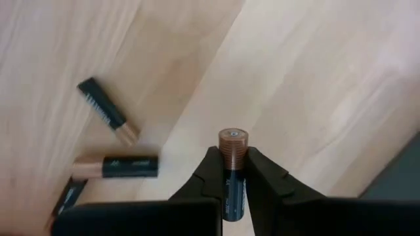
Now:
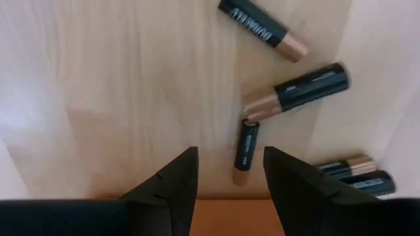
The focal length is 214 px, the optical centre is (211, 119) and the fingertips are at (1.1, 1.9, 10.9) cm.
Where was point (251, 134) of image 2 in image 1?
[74, 188]
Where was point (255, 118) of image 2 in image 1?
[80, 176]
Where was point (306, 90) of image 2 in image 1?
[126, 168]
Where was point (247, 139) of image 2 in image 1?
[69, 191]
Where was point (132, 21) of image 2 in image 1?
out of view
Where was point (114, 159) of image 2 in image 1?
out of view
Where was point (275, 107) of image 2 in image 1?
[98, 172]
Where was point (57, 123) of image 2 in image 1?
out of view
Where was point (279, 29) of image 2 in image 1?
[119, 117]
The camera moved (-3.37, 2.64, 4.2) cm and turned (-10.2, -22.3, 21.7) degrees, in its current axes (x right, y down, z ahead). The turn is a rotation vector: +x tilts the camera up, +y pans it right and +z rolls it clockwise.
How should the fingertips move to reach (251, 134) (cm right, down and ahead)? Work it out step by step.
Same point in image 1: (74, 188)
Lens distortion: small
Without the rotation = (74, 188) rotated by (10.2, 22.3, -21.7) degrees = (196, 166)
Shift in x = 196 - 251 = -55 px
Pixels from centre = 196 - 211 = -15 px
Depth = (focal length · move right - pixels from centre · move ahead) / shift = (214 · (-3.37) - (-15) · 4.2) / (-55) = (-721.18 - (-63)) / (-55) = -658.18 / (-55) = 12.0 cm
Right of the camera = (x - centre x) · depth / focal length = (251 - 211) · 12.0 / 214 = 2.2 cm
Down from the camera = (y - centre y) · depth / focal length = (134 - 119) · 12.0 / 214 = 0.8 cm
From the fingertips = (right, down, depth) - fingertips = (2.2, 0.8, 12.0) - (1.1, 1.9, 10.9) = (1.1, -1.1, 1.1) cm
Is that point where the fingertips would close? maybe
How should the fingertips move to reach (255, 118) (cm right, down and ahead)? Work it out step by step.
Same point in image 1: (80, 176)
Lens distortion: small
Without the rotation = (80, 176) rotated by (10.2, 22.3, -21.7) degrees = (196, 156)
Shift in x = 196 - 255 = -59 px
Pixels from centre = 196 - 211 = -15 px
Depth = (focal length · move right - pixels from centre · move ahead) / shift = (214 · (-3.37) - (-15) · 4.2) / (-59) = (-721.18 - (-63)) / (-59) = -658.18 / (-59) = 11.2 cm
Right of the camera = (x - centre x) · depth / focal length = (255 - 211) · 11.2 / 214 = 2.3 cm
Down from the camera = (y - centre y) · depth / focal length = (118 - 119) · 11.2 / 214 = -0.1 cm
From the fingertips = (right, down, depth) - fingertips = (2.3, -0.1, 11.2) - (1.1, 1.9, 10.9) = (1.2, -2.0, 0.3) cm
Is that point where the fingertips would close? maybe
